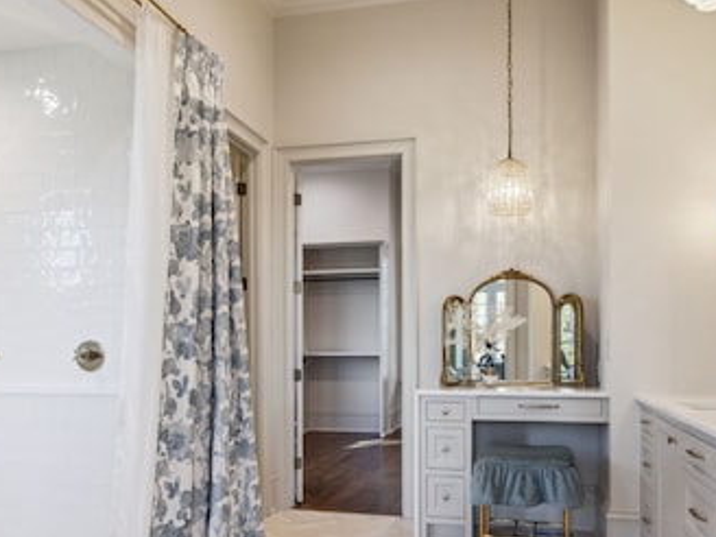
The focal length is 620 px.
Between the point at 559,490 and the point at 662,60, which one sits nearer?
the point at 559,490

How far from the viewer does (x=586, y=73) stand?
3906 millimetres

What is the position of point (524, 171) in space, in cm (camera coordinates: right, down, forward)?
(98, -55, 375)

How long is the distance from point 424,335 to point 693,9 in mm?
2229

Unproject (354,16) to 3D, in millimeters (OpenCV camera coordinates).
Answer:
(-22, -1623, 4293)

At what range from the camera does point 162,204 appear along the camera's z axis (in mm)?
2721

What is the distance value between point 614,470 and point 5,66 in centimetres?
388

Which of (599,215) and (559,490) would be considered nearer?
(559,490)

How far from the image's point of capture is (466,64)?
4069 mm

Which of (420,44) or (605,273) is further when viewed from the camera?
(420,44)

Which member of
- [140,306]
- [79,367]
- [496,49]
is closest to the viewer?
[140,306]

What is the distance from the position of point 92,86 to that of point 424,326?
7.56 feet

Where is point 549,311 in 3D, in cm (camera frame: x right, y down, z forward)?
(115, 27, 373)

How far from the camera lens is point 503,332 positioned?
12.3 ft

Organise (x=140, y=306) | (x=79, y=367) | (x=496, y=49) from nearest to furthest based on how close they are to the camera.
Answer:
(x=140, y=306) < (x=79, y=367) < (x=496, y=49)

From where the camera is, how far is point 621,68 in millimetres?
3355

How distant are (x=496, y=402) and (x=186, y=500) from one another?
1673mm

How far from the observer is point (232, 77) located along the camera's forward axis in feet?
12.1

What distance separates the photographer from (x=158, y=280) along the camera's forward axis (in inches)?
105

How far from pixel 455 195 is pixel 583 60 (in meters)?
1.09

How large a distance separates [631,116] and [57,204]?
3.02m

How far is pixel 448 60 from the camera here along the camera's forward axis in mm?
4098

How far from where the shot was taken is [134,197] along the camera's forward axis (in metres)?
2.71
